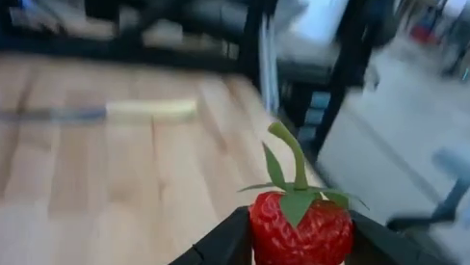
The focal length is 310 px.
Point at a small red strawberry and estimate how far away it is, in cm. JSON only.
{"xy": [300, 223], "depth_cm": 8.8}
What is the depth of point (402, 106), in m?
3.29
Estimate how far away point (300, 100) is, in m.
0.64
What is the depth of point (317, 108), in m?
0.66
